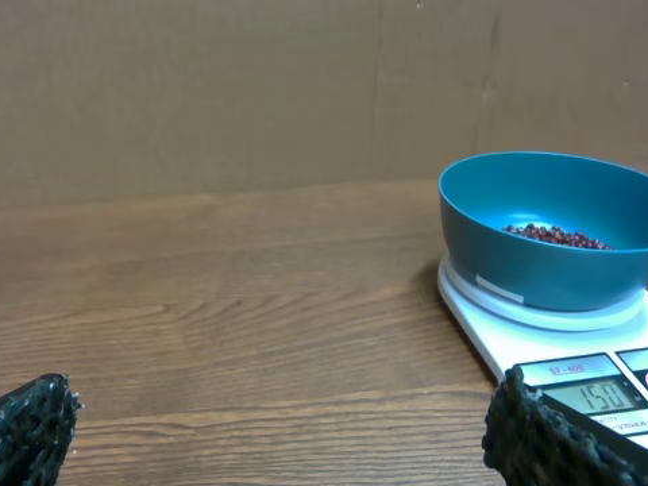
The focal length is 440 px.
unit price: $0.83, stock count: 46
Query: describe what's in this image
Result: A blue bowl with small dark red beans sits on a digital kitchen scale on a wooden table, with two dark gripper fingertips at the bottom edge.
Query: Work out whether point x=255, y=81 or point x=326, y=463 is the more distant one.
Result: point x=255, y=81
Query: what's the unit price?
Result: The unit price is $0.83.
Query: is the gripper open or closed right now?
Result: The gripper is open.
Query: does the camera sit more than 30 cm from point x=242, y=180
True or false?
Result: true
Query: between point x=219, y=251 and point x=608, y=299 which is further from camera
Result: point x=219, y=251
